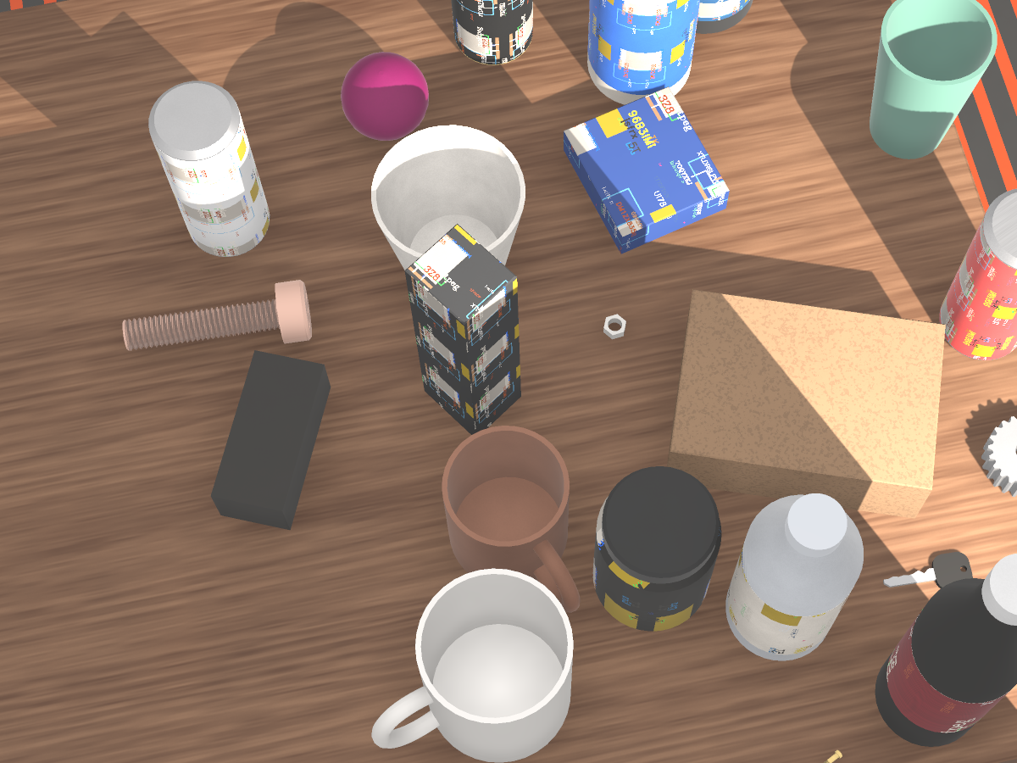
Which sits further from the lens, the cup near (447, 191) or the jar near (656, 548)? The cup
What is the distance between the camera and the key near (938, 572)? 1.090 m
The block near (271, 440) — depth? 1.094 m
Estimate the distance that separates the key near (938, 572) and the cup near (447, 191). 0.381 m
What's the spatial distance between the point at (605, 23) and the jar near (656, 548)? 0.350 m
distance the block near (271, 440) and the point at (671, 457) 0.237 m
